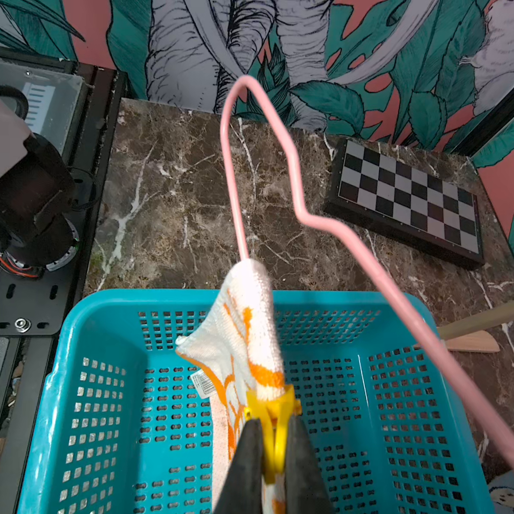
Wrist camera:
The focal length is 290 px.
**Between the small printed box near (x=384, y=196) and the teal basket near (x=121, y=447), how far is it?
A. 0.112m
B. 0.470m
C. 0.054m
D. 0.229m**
B

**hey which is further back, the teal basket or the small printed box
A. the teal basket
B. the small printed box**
B

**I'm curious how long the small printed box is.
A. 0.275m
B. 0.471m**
A

